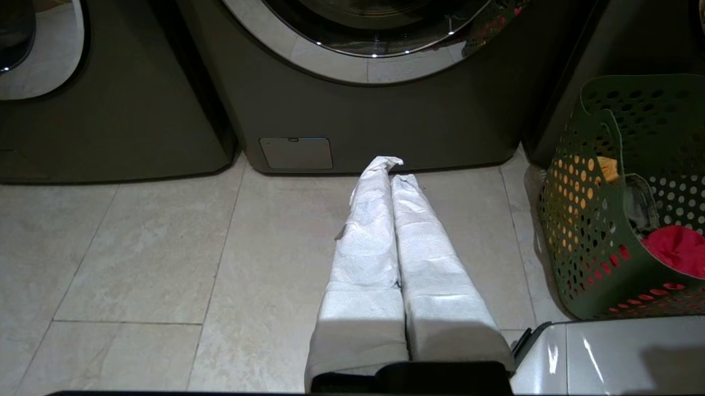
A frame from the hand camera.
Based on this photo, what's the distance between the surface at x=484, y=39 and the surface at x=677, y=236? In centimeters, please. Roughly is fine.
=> 52
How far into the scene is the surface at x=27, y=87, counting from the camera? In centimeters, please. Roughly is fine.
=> 74
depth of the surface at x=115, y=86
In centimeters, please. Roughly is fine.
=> 75
